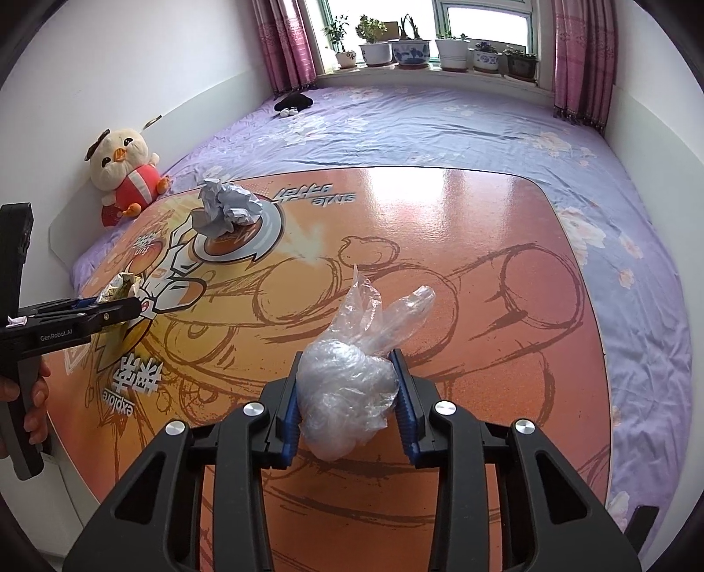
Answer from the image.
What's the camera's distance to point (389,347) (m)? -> 0.106 metres
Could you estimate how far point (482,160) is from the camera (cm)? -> 71.1 centimetres
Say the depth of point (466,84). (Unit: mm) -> 1081 millimetres
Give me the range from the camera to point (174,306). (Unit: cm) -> 18.5 centimetres
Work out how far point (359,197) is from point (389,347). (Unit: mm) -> 162 millimetres
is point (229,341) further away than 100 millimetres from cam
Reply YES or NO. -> YES
